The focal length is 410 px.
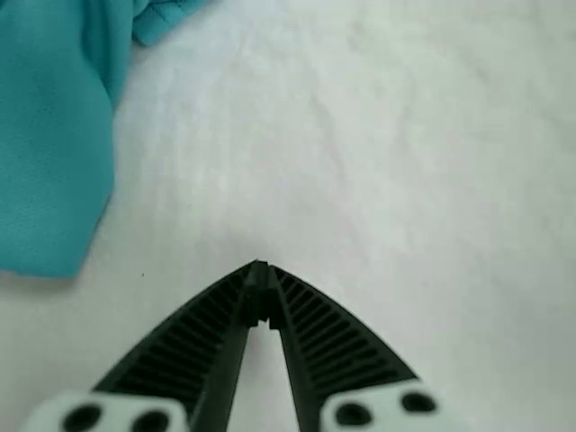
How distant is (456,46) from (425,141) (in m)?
0.034

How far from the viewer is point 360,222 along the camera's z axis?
5.45 inches

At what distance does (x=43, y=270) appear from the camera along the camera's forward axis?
136mm

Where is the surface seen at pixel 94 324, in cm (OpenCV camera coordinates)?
(-7.0, 4.0, 14.9)

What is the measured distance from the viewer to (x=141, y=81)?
0.154 meters

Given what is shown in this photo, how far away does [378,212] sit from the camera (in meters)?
0.138

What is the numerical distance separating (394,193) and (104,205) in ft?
0.339

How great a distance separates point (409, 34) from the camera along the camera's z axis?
0.461 feet

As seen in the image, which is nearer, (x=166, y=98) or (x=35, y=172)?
(x=35, y=172)

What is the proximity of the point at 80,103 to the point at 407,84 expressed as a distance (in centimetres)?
10.7

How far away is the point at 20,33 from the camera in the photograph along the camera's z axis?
11.5 centimetres

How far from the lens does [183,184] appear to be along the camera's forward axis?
0.150 metres

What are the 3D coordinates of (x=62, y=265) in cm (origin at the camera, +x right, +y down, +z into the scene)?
(-7.7, 1.7, 14.0)

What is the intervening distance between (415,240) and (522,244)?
0.033 m

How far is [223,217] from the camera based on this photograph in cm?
14.6

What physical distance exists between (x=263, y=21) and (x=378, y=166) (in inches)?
2.68

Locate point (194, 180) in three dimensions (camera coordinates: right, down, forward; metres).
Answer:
(-0.034, -0.013, 0.149)

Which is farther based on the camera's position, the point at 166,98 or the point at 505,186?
the point at 166,98

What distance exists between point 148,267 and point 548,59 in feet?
0.506

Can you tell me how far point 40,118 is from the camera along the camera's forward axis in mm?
124
